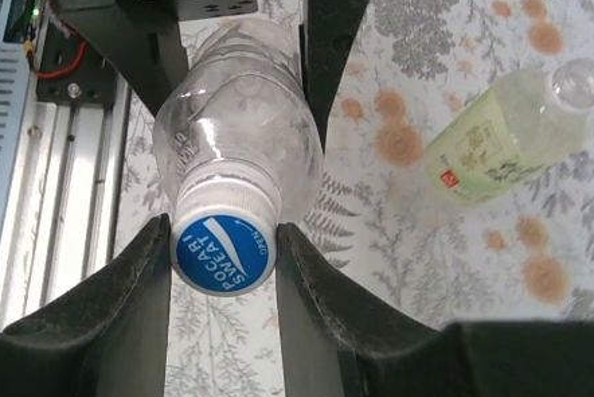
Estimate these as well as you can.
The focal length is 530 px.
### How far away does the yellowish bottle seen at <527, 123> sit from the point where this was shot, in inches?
approx. 12.3 inches

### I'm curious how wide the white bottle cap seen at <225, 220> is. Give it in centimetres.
approx. 2.7 centimetres

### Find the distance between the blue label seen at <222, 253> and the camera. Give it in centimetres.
approx. 13.8 centimetres

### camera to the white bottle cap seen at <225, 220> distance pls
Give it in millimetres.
approx. 136 millimetres

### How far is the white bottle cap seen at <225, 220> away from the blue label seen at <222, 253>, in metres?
approx. 0.009 metres

